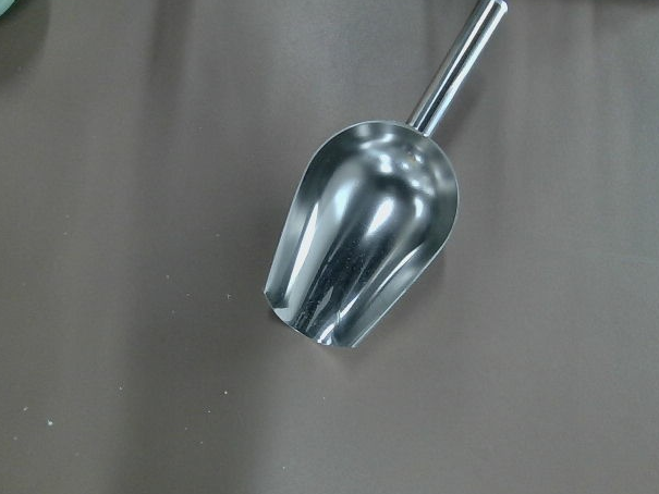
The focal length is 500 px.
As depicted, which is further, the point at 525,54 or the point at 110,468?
the point at 525,54

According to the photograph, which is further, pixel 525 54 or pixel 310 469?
pixel 525 54

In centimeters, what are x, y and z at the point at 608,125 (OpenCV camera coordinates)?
(19.2, -8.4, 34.7)

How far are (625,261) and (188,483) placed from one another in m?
0.322

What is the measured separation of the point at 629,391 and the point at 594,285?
71 millimetres

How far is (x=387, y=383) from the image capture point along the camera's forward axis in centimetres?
32.9

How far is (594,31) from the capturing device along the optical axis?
0.355 meters

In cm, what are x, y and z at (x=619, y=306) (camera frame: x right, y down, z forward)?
(19.1, 3.9, 33.3)

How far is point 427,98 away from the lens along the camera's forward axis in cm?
30.7

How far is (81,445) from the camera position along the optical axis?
0.327 meters

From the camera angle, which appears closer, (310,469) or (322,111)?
(310,469)

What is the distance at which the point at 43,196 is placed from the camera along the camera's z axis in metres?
0.347

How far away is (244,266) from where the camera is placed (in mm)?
339

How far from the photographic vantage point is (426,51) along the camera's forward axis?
35.5cm

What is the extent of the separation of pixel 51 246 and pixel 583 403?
1.208 feet

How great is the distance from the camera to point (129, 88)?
1.164ft

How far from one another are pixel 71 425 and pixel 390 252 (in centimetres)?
23.7

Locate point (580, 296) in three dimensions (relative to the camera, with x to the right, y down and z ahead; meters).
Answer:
(0.166, 0.033, 0.334)

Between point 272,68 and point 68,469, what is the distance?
30.3 cm

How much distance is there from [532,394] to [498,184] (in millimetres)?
140

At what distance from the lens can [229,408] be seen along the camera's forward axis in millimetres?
329
